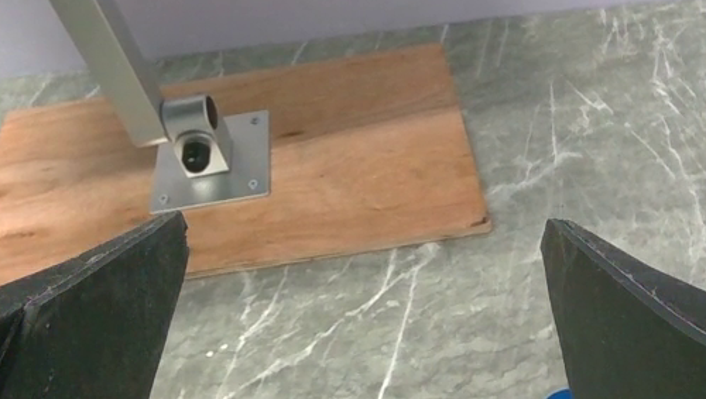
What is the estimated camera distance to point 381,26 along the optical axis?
2.088ft

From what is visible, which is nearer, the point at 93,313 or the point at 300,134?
the point at 93,313

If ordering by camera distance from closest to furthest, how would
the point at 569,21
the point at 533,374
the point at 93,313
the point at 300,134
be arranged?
the point at 93,313
the point at 533,374
the point at 300,134
the point at 569,21

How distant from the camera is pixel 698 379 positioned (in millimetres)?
75

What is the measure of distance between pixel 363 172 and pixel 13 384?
427 millimetres

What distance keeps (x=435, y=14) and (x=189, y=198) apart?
313 millimetres

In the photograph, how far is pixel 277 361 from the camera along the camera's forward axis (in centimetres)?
43.1

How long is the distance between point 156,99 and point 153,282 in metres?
0.369

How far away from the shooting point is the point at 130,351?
0.402 ft

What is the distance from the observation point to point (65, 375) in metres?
0.099

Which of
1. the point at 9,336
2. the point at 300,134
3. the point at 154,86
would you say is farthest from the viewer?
the point at 300,134

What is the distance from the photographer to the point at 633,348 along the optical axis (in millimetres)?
94

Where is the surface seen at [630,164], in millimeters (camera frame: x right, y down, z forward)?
(226, -29, 485)

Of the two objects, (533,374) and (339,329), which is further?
(339,329)

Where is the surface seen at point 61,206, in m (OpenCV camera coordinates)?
(-0.246, 0.005, 0.532)

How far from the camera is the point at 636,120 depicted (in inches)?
20.16

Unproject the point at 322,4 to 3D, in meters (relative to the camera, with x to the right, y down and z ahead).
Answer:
(-0.031, -0.200, 0.620)

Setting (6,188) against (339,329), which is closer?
(339,329)

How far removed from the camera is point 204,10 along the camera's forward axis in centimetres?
62.5

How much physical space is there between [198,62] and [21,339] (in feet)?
1.966

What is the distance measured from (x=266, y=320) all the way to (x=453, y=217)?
0.158 m

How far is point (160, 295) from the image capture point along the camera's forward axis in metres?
0.137

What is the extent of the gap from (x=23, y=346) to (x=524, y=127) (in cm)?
48.6
